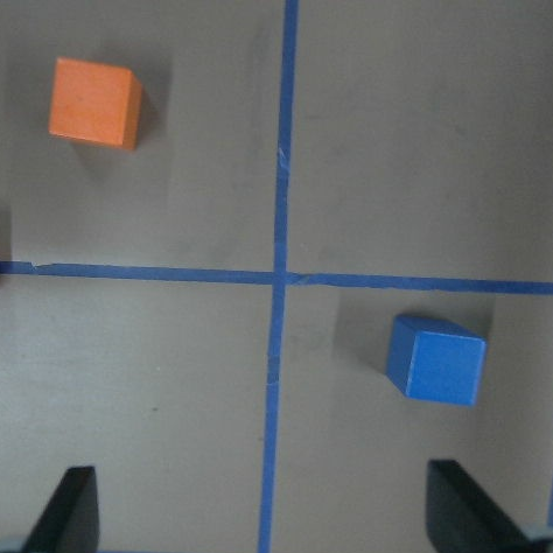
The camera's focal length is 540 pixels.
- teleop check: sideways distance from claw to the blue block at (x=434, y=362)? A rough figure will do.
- I need to move sideways to line up with the blue block at (x=434, y=362), and the move is 14 cm to the right.
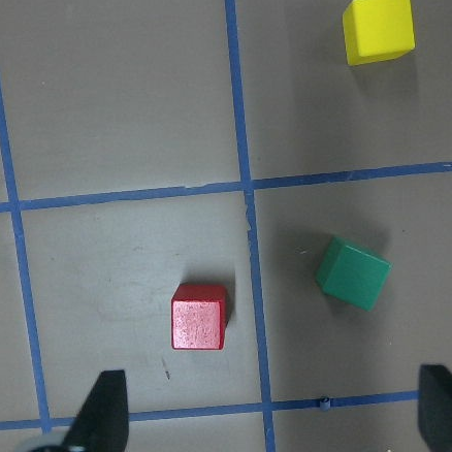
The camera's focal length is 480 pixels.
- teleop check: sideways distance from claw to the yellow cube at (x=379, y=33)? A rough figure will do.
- I need to move sideways to line up with the yellow cube at (x=379, y=33), and the move is 11 cm to the right.
